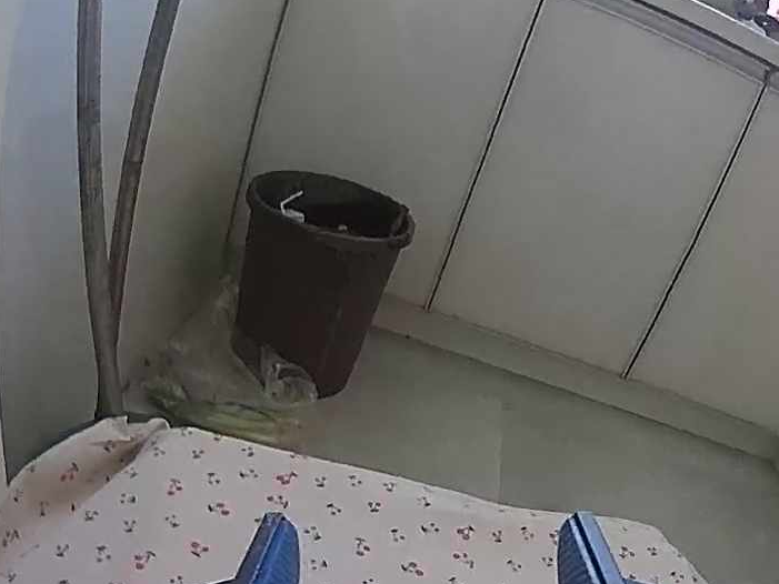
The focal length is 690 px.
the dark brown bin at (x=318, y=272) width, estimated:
21.6 cm
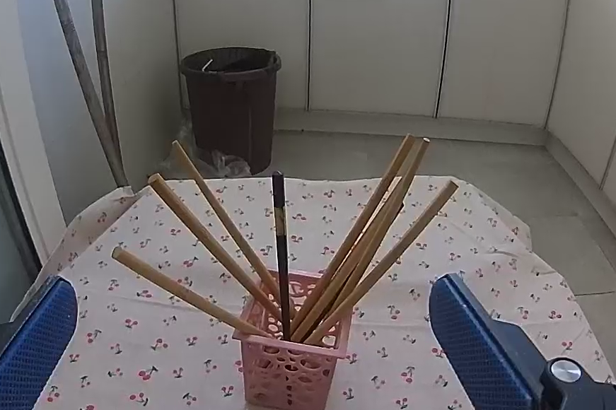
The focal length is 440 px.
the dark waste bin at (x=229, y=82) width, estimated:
21.9 cm
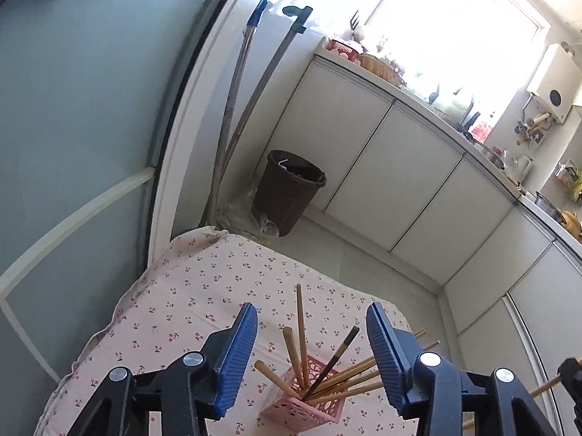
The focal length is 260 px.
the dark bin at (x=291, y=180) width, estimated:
21.7 cm
